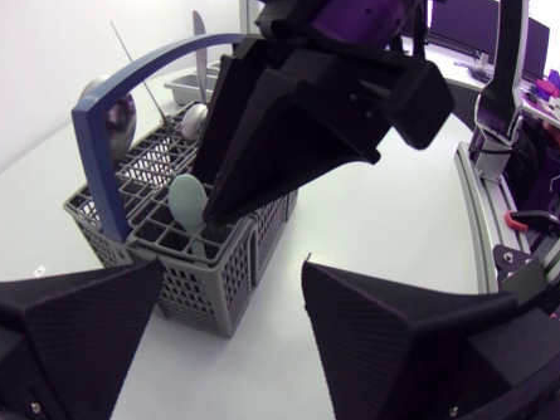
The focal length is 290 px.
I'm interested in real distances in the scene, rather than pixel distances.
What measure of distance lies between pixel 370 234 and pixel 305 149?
24.7 centimetres

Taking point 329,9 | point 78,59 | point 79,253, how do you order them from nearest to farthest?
point 329,9, point 79,253, point 78,59

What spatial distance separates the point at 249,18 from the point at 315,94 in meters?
1.024

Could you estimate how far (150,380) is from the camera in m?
0.198

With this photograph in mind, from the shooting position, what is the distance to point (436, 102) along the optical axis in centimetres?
6.8

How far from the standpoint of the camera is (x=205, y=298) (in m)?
0.182

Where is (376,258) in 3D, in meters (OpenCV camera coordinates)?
(0.113, 0.056, 0.314)

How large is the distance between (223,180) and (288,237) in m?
0.217

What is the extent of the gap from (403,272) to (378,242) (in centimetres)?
5.0

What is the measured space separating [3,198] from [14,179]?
6.0 cm

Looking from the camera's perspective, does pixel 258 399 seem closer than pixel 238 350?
Yes

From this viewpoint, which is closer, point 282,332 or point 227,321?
point 227,321

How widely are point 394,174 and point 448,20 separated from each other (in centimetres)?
156.6

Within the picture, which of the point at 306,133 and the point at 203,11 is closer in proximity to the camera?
the point at 306,133

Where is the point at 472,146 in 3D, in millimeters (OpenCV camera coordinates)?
(349, -105, 418)

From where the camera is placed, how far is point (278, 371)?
0.219m

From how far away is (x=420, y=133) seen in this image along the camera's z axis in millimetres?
72

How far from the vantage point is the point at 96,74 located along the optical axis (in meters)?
0.606

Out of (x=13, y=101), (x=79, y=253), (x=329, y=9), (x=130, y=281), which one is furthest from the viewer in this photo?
(x=13, y=101)

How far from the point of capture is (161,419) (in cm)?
17.4

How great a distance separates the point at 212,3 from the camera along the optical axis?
96.6 centimetres

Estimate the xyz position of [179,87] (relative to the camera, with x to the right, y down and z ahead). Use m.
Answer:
(-0.217, -0.271, 0.559)

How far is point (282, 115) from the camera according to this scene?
0.108m
